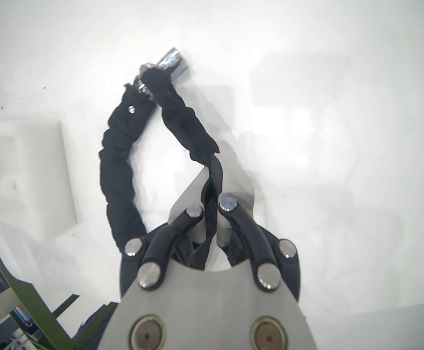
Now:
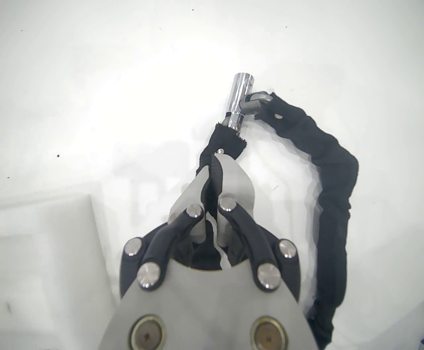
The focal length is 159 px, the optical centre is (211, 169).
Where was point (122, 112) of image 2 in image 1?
[80, 58]
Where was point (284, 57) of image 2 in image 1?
[221, 8]
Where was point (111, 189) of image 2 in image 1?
[71, 120]
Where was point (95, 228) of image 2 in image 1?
[62, 146]
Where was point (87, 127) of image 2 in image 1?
[59, 68]
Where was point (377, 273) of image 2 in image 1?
hidden
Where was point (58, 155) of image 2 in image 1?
[44, 88]
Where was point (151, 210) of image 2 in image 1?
[94, 142]
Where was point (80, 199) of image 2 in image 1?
[50, 123]
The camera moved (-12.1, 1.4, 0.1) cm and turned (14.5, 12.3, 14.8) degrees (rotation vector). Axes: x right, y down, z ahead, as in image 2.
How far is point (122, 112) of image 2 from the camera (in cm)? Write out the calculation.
In image 1: (80, 58)
Lens distortion: too large to triangulate
Estimated depth ≈ 14.7 cm
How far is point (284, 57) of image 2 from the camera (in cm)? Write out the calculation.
In image 1: (221, 8)
Lens distortion: too large to triangulate
Estimated depth ≈ 14.8 cm
